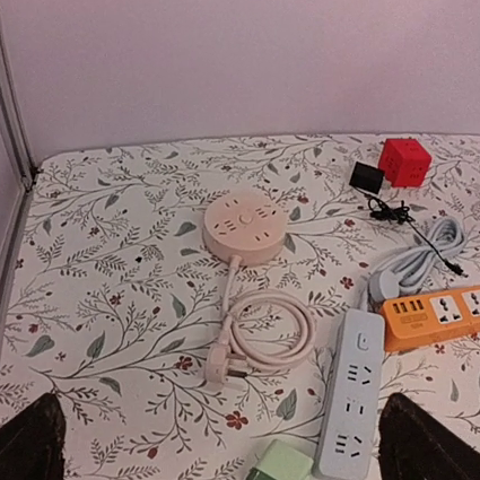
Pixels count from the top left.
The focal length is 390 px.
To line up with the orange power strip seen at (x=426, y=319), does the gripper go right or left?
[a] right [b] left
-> a
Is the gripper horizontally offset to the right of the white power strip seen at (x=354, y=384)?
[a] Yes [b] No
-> b
